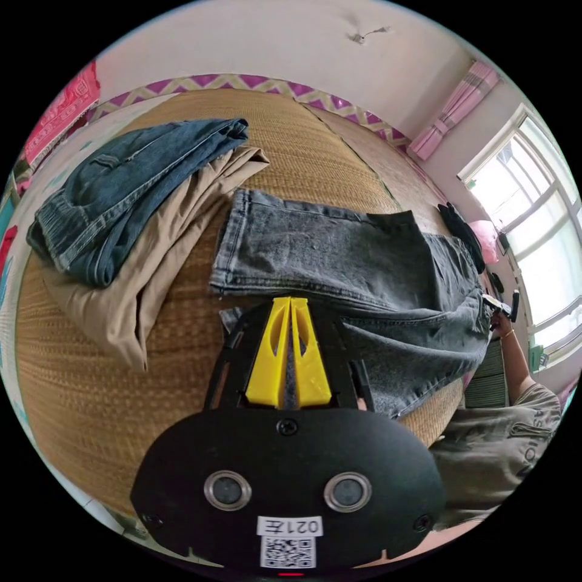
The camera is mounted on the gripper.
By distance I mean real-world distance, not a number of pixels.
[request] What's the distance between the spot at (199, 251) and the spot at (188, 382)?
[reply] That's roughly 0.154 meters.
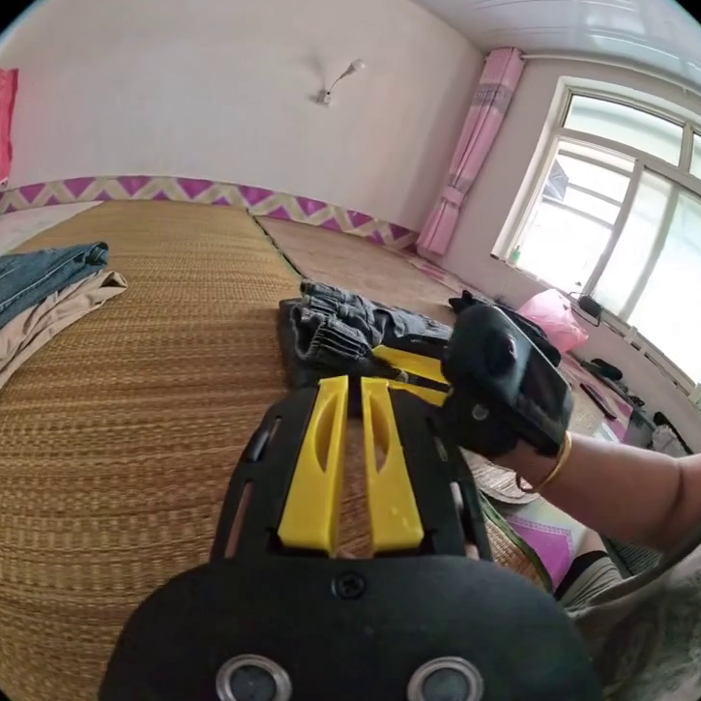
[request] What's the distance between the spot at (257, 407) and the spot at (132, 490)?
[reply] That's roughly 0.218 meters.
